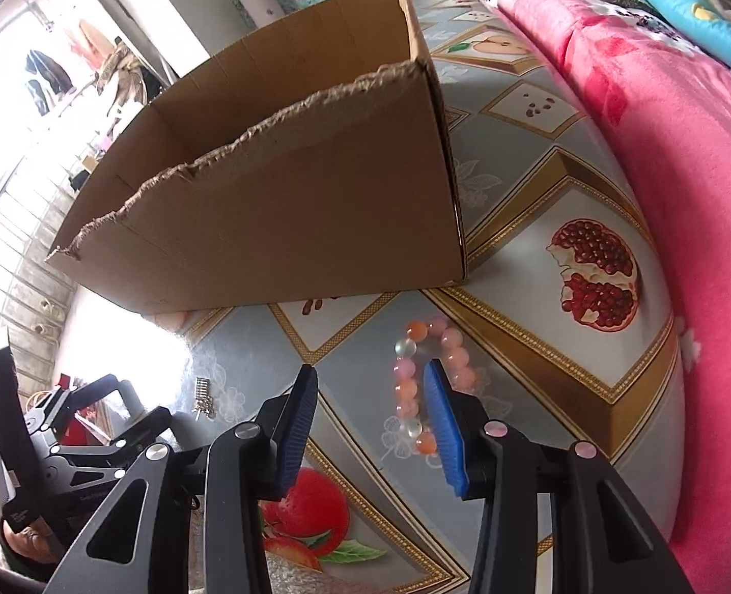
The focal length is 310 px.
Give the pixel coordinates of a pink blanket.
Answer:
(702,213)

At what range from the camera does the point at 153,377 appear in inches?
7.95

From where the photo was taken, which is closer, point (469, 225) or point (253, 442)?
point (253, 442)

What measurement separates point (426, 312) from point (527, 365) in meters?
0.055

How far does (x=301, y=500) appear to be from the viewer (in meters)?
0.129

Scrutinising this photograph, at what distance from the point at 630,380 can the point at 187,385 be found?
0.842 ft

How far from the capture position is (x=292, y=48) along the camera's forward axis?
0.208 meters

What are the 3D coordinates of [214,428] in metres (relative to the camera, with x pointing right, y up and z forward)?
(-0.093, -0.081, 0.164)

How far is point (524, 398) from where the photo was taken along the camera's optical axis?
0.115 meters

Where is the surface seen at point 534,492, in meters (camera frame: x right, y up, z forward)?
(0.037, -0.043, 0.052)

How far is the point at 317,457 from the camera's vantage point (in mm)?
138

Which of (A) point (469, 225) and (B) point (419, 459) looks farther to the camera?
(A) point (469, 225)

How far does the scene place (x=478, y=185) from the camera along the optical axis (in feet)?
0.559

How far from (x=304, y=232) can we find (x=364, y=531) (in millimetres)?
134

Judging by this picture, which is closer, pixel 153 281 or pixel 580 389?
pixel 580 389

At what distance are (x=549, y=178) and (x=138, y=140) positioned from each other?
1.224 feet

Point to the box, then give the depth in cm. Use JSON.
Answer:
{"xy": [296, 223], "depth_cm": 11.1}

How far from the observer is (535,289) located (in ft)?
0.433

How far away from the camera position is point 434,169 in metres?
0.084
